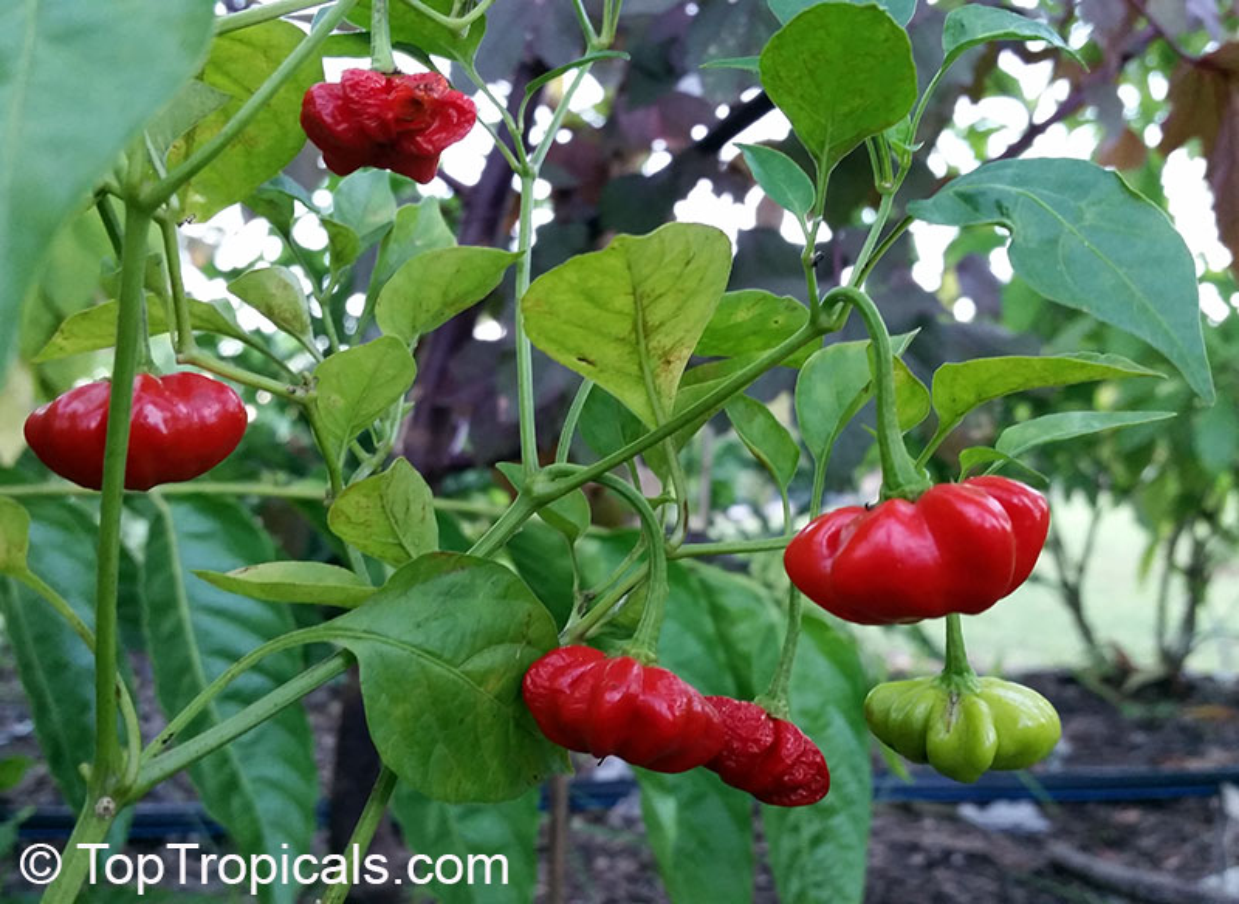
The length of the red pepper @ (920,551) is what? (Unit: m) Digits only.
0.042
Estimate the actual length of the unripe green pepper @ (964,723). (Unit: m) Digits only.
0.037
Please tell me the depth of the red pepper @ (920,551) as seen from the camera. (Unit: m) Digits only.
0.276
